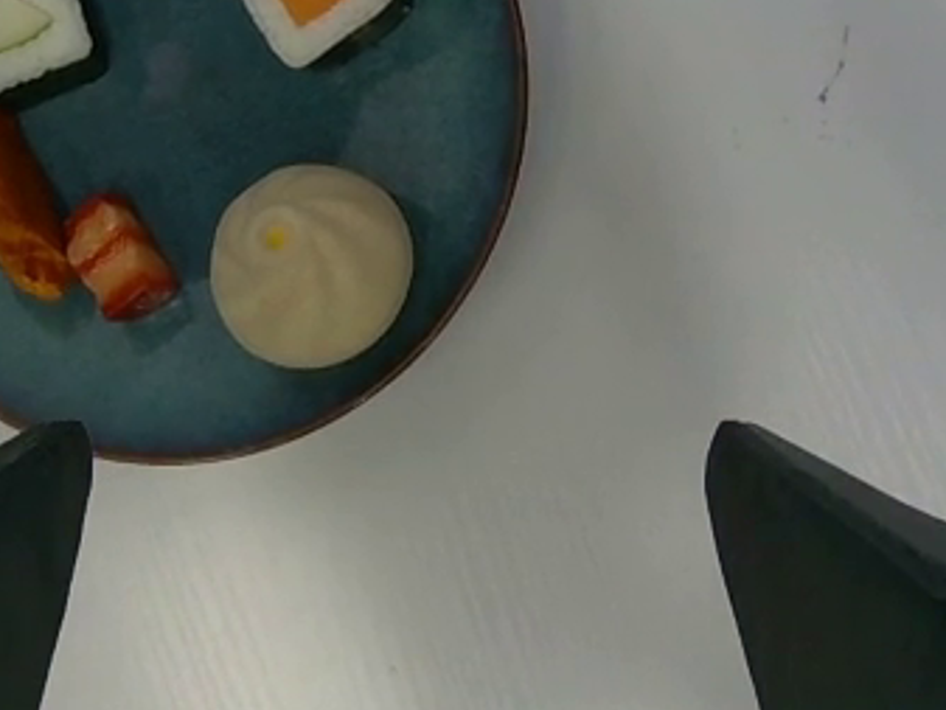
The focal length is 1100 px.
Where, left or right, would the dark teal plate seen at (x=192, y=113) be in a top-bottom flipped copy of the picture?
left
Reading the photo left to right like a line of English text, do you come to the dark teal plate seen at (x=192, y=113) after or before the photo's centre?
before
